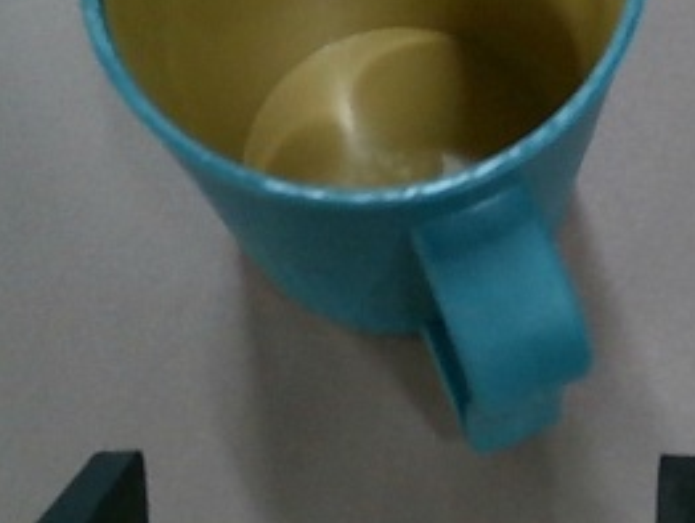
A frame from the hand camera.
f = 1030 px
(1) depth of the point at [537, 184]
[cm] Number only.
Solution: 14.9
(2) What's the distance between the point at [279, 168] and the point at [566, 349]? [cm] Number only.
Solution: 11.2
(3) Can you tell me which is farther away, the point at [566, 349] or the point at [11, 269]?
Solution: point at [11, 269]
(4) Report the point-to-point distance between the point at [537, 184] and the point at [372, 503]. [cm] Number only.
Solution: 9.3
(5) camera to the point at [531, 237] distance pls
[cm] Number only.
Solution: 14.0
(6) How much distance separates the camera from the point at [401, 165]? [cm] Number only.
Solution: 23.5
